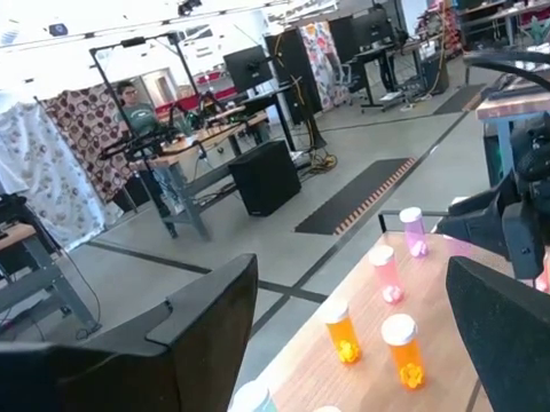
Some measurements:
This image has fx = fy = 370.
(1) Looking at this photo's reflection in a mirror, which side of the picture is the pink bottle @ (382, 255) on, left or right?
Solution: left
(2) In the camera's view, would moving the gripper a little to the left bring it sideways nearer to the orange bottle @ (399, 325)?
Solution: no
